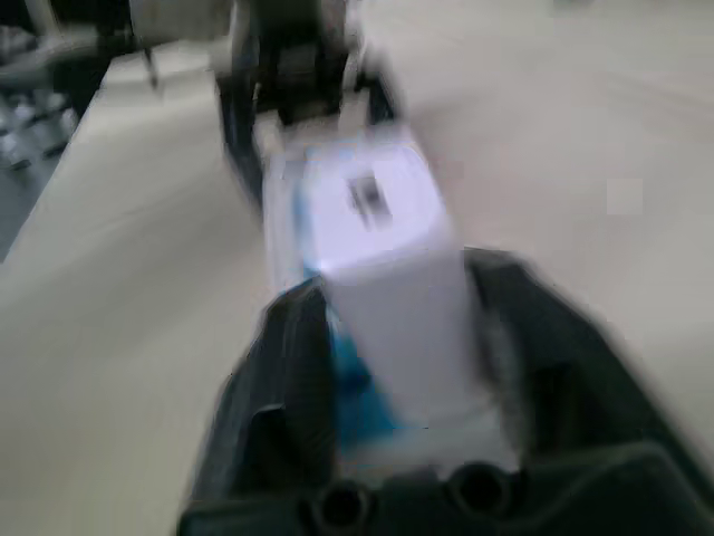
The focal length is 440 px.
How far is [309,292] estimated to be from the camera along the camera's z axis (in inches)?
3.57

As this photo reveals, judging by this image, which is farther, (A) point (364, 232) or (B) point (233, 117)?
(B) point (233, 117)

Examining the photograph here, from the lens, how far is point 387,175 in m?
0.09

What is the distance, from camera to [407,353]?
0.289ft

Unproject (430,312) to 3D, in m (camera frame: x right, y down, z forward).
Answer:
(0.015, 0.008, 0.084)

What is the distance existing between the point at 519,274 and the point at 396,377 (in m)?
0.03

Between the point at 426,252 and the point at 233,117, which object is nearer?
the point at 426,252

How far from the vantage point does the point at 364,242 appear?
0.272 feet

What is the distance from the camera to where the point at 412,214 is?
0.275ft

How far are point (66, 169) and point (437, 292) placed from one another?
0.35 m

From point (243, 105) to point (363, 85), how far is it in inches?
2.50

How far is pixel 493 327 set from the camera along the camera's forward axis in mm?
74

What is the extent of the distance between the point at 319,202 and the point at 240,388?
0.131 ft

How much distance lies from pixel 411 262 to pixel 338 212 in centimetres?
1.9

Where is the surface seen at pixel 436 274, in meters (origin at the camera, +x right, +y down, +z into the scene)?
(0.016, 0.001, 0.081)

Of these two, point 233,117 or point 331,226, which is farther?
point 233,117

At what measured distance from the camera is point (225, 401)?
0.07 meters

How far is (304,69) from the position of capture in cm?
22.1

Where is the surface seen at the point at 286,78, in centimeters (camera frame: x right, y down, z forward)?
(-3.3, -9.6, 22.3)

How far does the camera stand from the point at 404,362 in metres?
0.09

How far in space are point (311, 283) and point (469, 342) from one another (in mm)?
34
